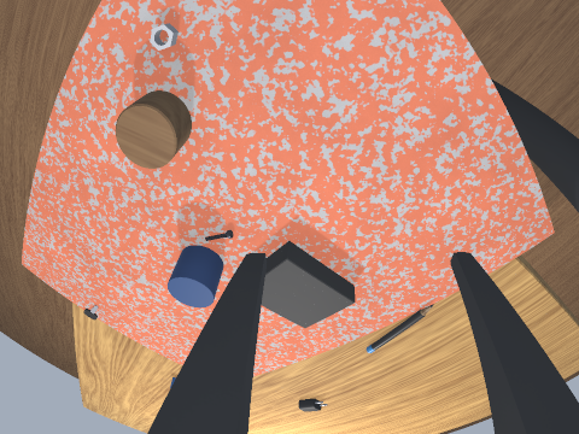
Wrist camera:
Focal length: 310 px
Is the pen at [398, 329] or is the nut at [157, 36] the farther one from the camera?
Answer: The pen
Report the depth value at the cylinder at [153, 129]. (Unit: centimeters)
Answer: 18.8 centimeters
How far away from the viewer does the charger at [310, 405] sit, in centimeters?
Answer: 53.7 centimeters
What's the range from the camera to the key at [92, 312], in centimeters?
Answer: 41.9 centimeters
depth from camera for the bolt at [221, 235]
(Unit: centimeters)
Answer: 27.7 centimeters
